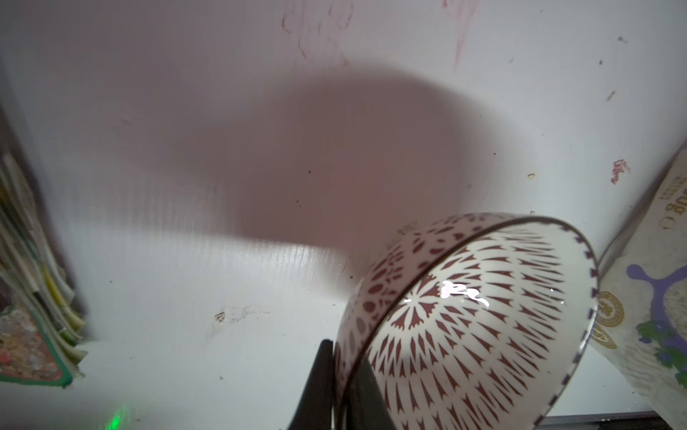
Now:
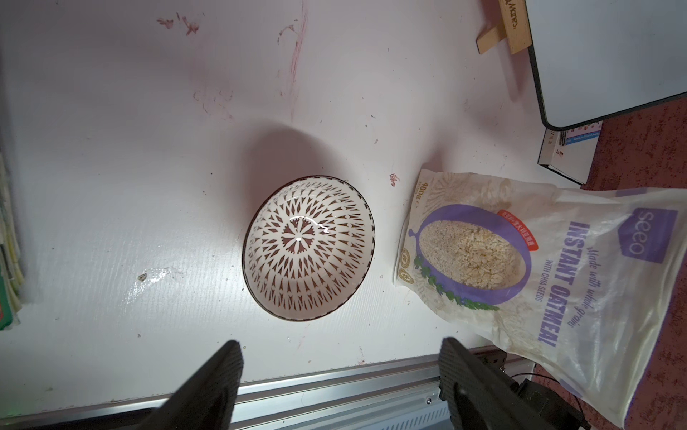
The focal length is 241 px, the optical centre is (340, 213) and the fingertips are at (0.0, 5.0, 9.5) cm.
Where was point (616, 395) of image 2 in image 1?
out of view
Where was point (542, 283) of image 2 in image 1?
out of view
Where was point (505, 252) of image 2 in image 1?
out of view
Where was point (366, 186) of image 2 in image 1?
[561, 184]
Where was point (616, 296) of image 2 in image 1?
out of view
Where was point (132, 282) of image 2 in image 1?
[209, 323]
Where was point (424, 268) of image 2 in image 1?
[668, 349]
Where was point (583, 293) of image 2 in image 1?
out of view
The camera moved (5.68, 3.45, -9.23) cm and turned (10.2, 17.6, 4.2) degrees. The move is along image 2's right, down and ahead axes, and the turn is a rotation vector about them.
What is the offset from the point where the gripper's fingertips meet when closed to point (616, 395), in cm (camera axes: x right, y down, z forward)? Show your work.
Same point in image 1: out of view, so can't triangulate
Depth ≈ 16.2 cm
Right of the camera ≈ 18.6 cm
Down from the camera ≈ 11.5 cm
From the fingertips = (right, down, depth) − fingertips = (18.6, 11.5, 16.2) − (0.0, 5.0, 9.5) = (18.6, 6.5, 6.7) cm
Would closing now pinch that exact spot? no
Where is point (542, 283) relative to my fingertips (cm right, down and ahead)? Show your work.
Same point in image 1: out of view, so can't triangulate
Depth ≈ 19.3 cm
Right of the camera ≈ 16.2 cm
Down from the camera ≈ 5.2 cm
From the fingertips = (right, down, depth) − fingertips = (16.2, 5.2, 19.3) − (0.0, 5.0, 9.5) = (16.2, 0.2, 9.8) cm
Would closing now pinch that exact spot? no
